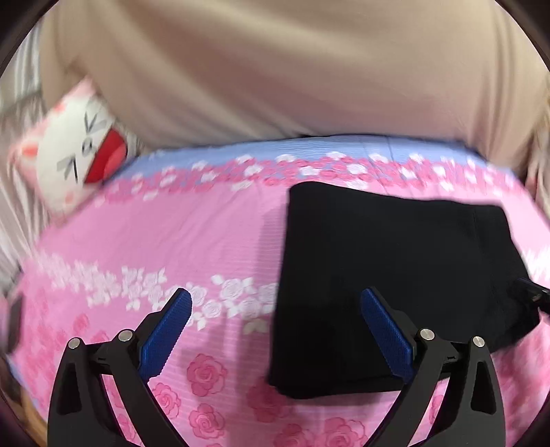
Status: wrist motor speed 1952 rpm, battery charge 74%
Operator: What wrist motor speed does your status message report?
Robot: 1952 rpm
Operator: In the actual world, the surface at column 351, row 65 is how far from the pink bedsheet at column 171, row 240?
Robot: 38.4 cm.
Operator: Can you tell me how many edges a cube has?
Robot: A cube has 12 edges.
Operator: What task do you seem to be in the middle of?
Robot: A black piece of clothing seems to be getting folded on a bed.
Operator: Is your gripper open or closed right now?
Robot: Your gripper is open.
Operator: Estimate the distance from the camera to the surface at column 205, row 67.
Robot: 30.6 cm.
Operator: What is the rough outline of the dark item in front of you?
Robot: Roughly rectangular
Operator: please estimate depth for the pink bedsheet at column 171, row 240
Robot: 25.6 cm.
